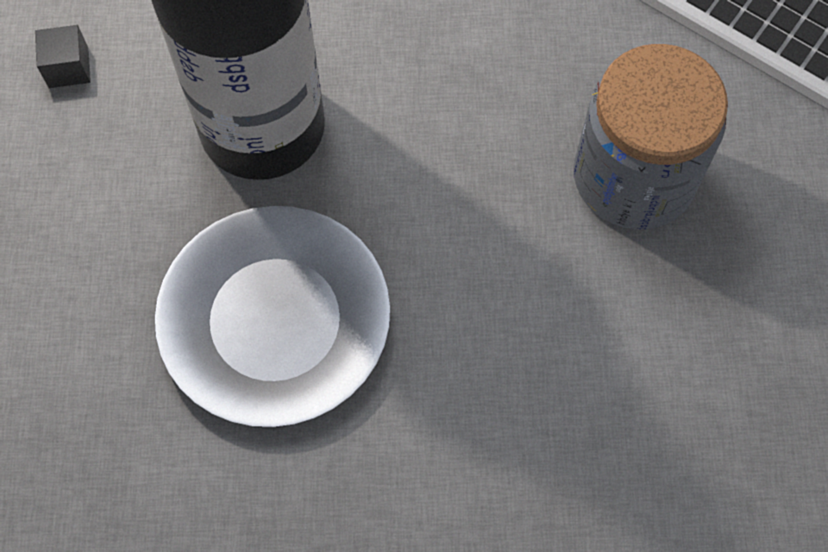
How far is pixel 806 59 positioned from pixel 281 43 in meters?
0.38

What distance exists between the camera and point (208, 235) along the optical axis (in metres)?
0.80

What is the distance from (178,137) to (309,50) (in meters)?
0.15

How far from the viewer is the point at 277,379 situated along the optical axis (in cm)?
77.1

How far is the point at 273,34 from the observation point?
2.229 feet

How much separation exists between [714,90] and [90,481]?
1.477 ft

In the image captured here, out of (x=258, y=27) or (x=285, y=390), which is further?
(x=285, y=390)

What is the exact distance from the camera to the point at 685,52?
2.428 ft

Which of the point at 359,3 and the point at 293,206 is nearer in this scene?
the point at 293,206

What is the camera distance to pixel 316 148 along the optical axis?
0.83 m

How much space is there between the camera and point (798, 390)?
772mm

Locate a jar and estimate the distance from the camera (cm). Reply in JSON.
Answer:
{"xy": [649, 135], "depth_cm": 71.9}

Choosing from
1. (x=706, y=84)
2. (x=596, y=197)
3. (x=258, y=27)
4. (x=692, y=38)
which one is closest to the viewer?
(x=258, y=27)

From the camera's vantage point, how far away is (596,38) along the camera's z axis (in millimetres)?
869

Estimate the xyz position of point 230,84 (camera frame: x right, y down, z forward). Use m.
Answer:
(-0.107, -0.112, 0.710)

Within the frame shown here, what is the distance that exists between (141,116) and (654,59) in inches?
13.92

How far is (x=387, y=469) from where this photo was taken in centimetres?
75.4

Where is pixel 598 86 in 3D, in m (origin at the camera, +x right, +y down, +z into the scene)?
(0.114, -0.117, 0.752)
